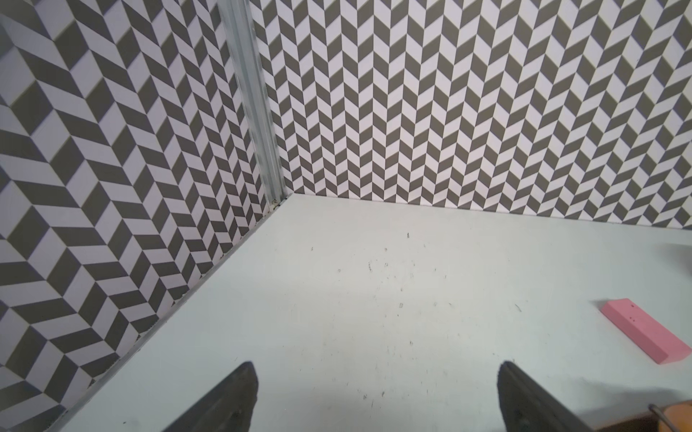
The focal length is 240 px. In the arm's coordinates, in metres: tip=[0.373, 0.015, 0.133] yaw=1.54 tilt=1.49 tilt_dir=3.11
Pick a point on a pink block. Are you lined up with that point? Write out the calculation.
Pink block: at (642, 329)
Where the gripper would land if lowered straight down: below the picture
Offset right in the picture ~ 0.279 m
Offset up in the picture ~ 0.102 m
Picture right, in the arm's axes = (cos(yaw), sin(yaw)) = (cos(1.54), sin(1.54)) = (0.031, 1.000)
Picture up, in the arm's axes = (-sin(yaw), cos(yaw)) = (-1.000, 0.031)
Move = offset right * picture right + offset up * picture up = 0.279 * (0.031, 1.000) + 0.102 * (-1.000, 0.031) = (-0.093, 0.282) m
New position = tip + move = (0.373, 0.015) + (-0.093, 0.282) = (0.280, 0.297) m
Length of the move = sqrt((-0.093)**2 + 0.282**2) = 0.297 m
Lined up (within 0.02 m)? 0.297 >= 0.02, so no
